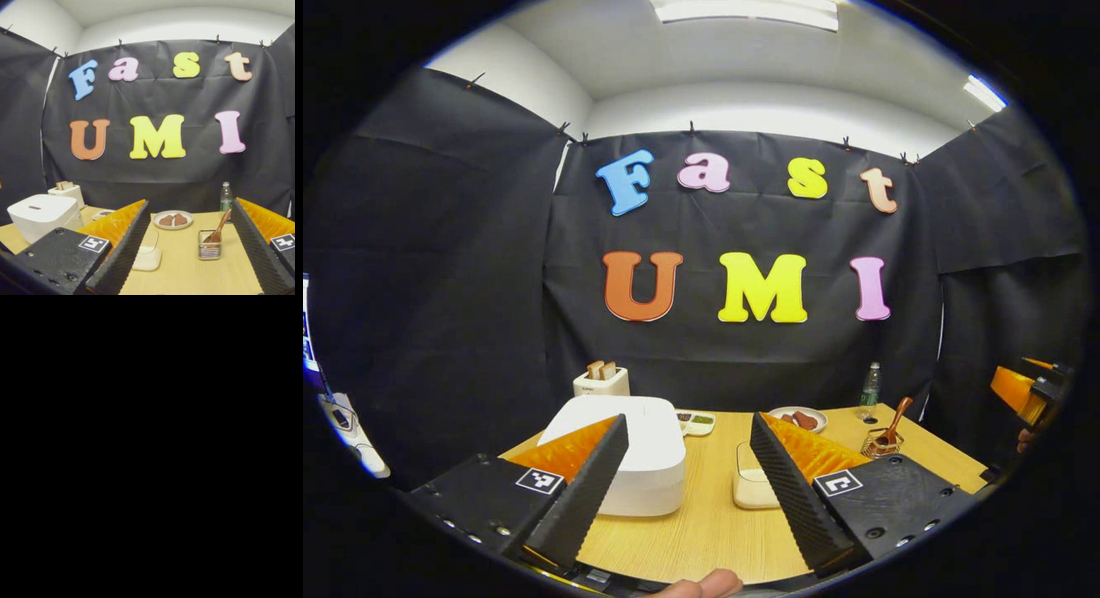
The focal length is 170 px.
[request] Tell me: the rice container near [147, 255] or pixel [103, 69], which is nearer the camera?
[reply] rice container near [147, 255]
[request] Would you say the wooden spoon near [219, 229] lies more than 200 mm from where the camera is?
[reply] yes
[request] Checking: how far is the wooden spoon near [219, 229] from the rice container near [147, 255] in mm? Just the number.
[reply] 266
